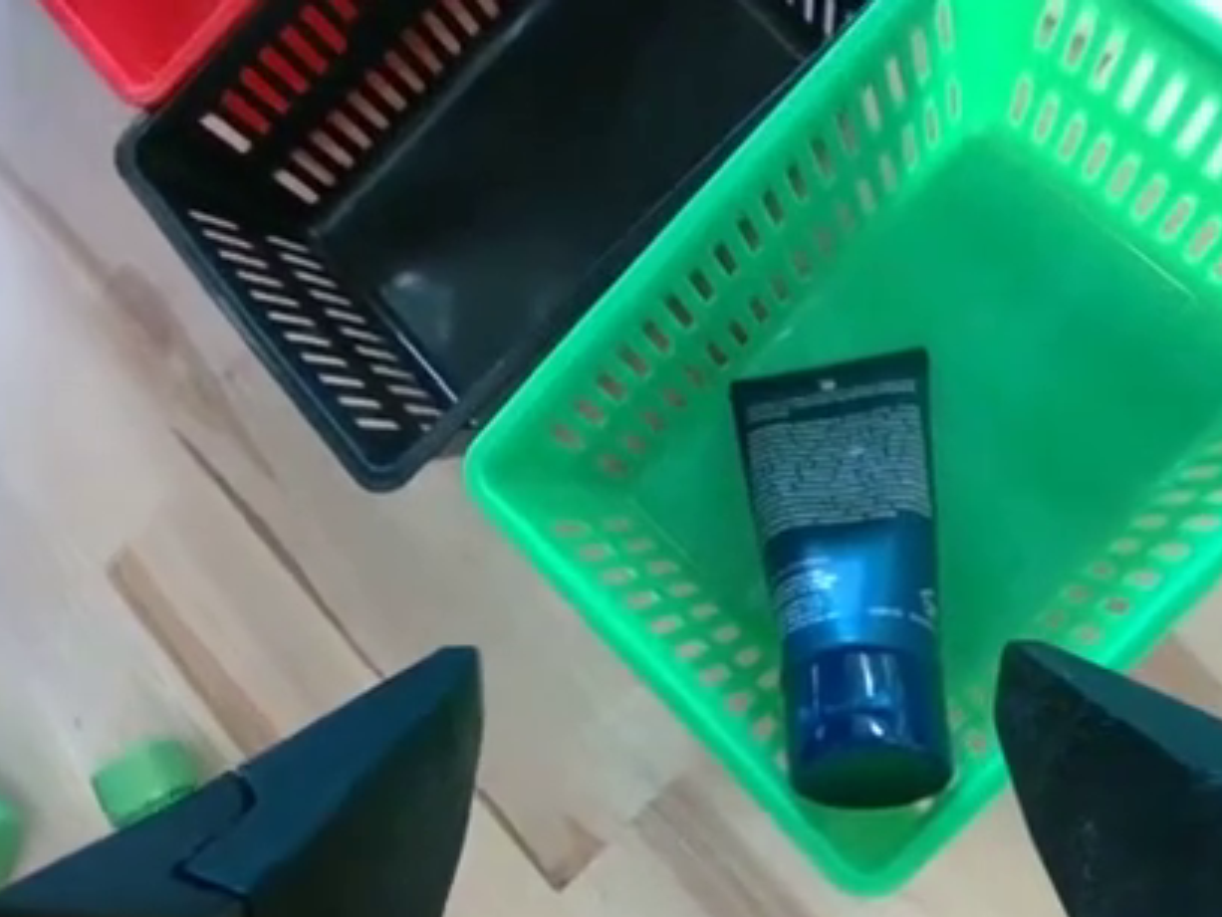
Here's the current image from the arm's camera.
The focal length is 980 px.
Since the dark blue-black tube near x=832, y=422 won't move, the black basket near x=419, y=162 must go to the right in the image to meet it.
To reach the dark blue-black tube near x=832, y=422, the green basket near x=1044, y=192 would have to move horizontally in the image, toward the left.
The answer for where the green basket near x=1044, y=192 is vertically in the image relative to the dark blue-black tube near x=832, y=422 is up.
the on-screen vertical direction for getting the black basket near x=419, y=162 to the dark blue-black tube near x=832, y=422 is down
